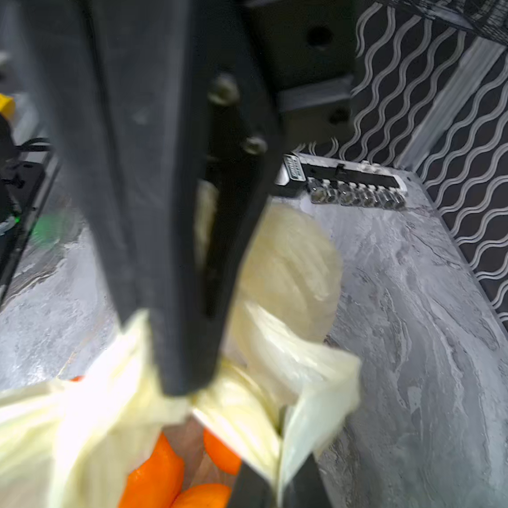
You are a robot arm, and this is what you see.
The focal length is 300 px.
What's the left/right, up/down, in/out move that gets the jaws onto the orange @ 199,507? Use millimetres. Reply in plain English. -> Expressed in the hand's own frame, the displacement to the orange @ 199,507 is 62 mm to the left, 173 mm down and 60 mm forward.
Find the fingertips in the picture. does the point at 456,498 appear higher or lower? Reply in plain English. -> The point at 456,498 is lower in the picture.
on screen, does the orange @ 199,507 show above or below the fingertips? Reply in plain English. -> The orange @ 199,507 appears below the fingertips in the photo.
